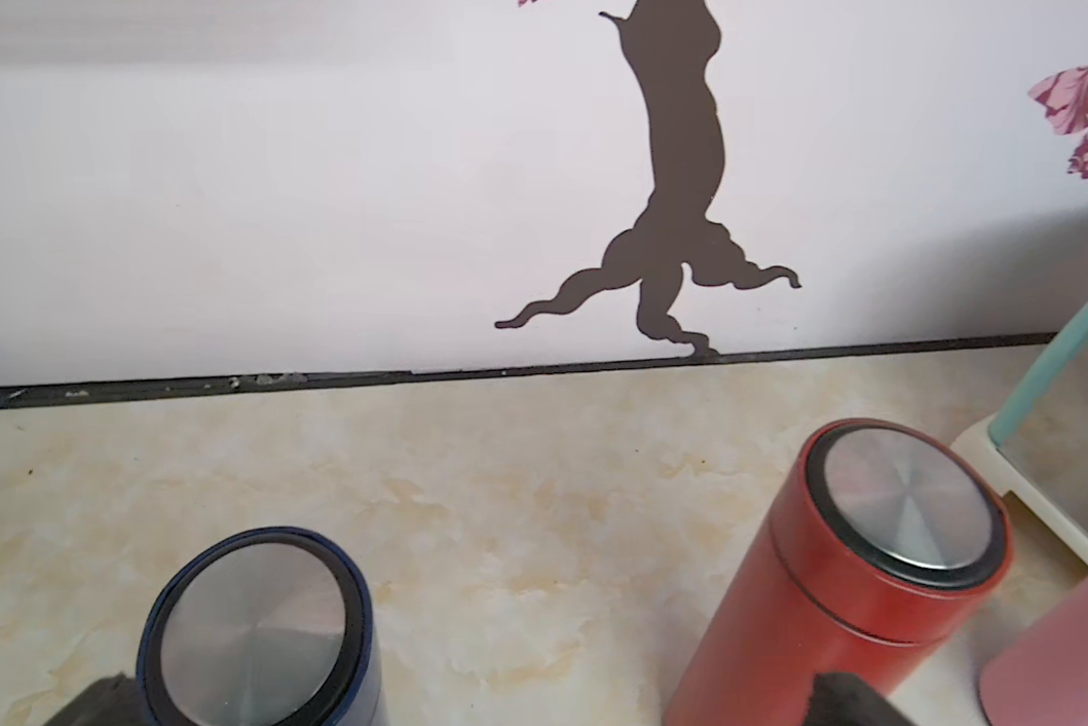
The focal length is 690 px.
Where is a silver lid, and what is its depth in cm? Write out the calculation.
Position in the image: (250, 645)
Edges: (196, 575), (308, 698)
Size in the image = sqrt((308 - 196)^2 + (698 - 575)^2) = 166 px
Actual size ≈ 4.5 cm
Depth = focal length * actual size / size in the image = 690 * 4.5 / 166 = 18.7 cm
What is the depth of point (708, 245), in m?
0.528
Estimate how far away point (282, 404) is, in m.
0.523
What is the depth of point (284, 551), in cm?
20.1
